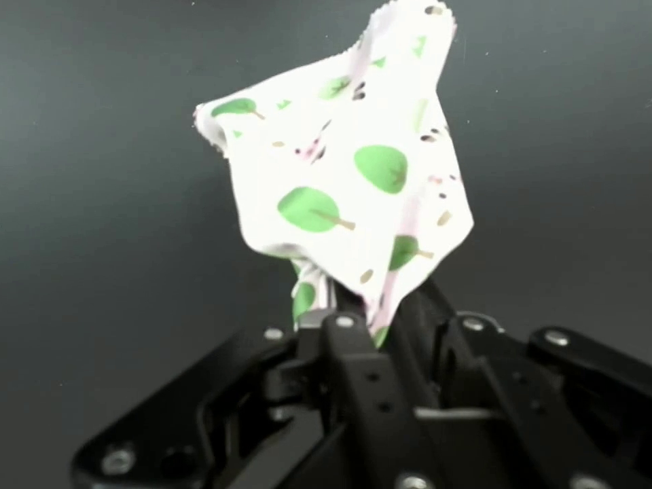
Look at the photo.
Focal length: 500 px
In this image, which is closer: the spot at x=231, y=373 or the cloth seen at x=351, y=176? Answer: The spot at x=231, y=373.
Check which of the spot at x=627, y=359 and the spot at x=294, y=455 is farther from the camera. Answer: The spot at x=294, y=455.
how far away is the spot at x=49, y=432 from the camera in this shot
Give it in centimetres. Roughly is fine. Answer: ~43 cm.
From the camera, how far is the spot at x=155, y=462? Give it in centimetres. Roughly is fine. Answer: ~8 cm.
Does the gap between the lens and the spot at x=493, y=206 exceed 30 cm? Answer yes or no. Answer: Yes.
What's the distance to the spot at x=103, y=362 from the camera position? Give it in centimetres. Roughly is fine. Answer: ~42 cm.
how far away is the spot at x=627, y=359 from the cloth seen at x=351, y=176
Give it in centimetres. Roughly is fine. Answer: ~8 cm.
